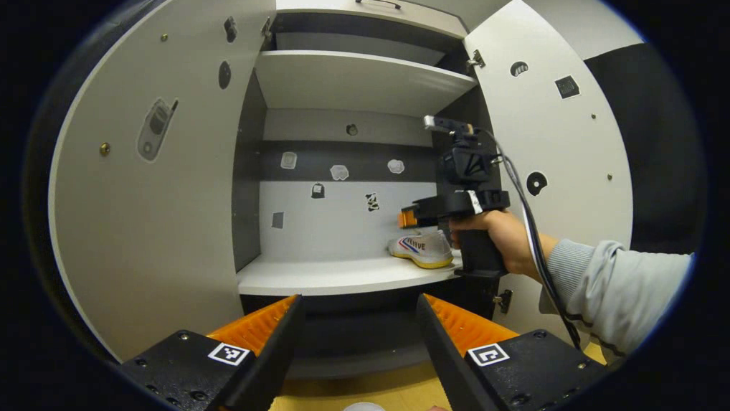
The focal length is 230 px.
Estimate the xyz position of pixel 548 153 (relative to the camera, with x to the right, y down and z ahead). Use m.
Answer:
(0.289, -0.089, 0.264)

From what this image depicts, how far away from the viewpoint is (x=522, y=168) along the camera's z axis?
327mm

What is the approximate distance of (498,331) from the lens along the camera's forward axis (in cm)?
8.6

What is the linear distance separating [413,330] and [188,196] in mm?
503

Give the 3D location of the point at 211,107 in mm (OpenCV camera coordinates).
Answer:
(-159, -114, 178)

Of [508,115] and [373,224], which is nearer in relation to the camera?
[508,115]

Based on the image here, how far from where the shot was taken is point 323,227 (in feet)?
1.85

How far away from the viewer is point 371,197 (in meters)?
0.58

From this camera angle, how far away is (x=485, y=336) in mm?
86

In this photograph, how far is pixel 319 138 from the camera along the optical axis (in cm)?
56.5

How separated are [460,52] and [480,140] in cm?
28.8

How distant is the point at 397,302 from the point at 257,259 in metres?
0.38

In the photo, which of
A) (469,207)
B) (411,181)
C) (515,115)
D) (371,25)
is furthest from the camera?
(411,181)

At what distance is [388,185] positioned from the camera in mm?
592

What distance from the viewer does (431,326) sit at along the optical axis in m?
0.11

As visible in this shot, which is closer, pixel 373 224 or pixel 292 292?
pixel 292 292

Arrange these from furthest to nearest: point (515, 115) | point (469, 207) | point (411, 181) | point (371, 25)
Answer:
point (411, 181), point (371, 25), point (515, 115), point (469, 207)

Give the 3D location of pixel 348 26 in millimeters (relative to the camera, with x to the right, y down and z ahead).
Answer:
(-37, -481, 381)

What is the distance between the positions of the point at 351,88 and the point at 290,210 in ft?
1.21

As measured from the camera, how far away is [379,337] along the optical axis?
0.41 metres

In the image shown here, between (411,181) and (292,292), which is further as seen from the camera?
(411,181)

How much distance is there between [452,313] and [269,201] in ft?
1.70

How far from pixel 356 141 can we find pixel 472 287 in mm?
506
